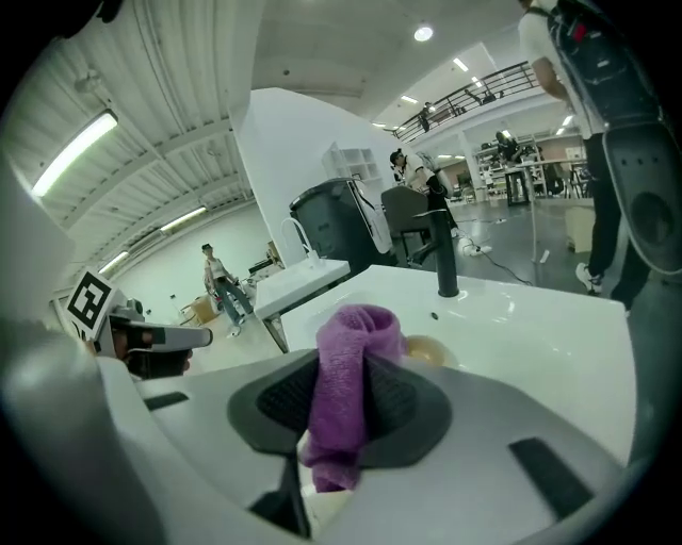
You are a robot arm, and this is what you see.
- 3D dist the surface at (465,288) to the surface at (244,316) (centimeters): 328
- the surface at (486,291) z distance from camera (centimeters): 23
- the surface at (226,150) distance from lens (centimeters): 188
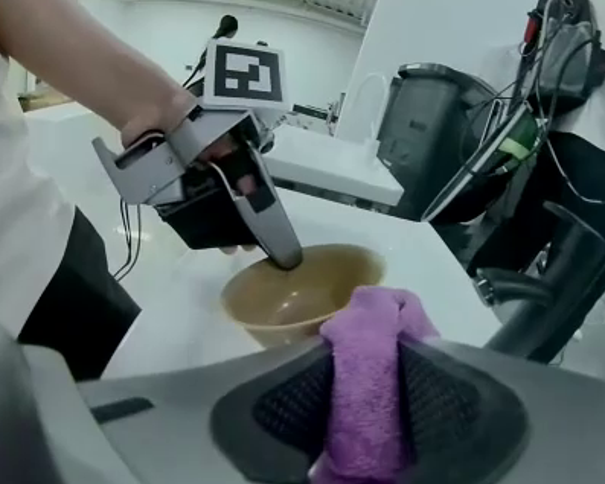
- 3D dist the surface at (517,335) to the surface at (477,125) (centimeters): 112
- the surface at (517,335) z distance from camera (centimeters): 14
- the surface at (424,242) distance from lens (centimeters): 38
